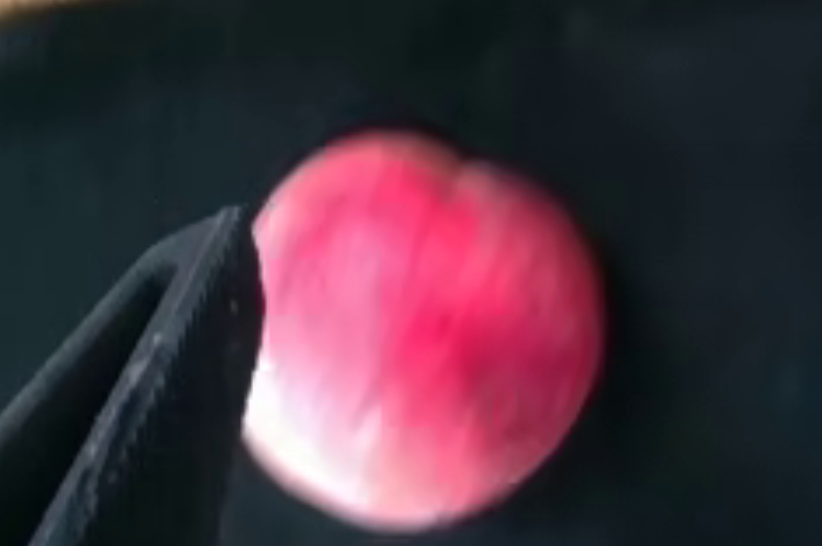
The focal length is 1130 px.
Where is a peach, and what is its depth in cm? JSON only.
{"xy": [421, 327], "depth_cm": 17.7}
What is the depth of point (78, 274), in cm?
24.5
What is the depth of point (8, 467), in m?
0.085
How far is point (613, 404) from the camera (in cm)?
24.5
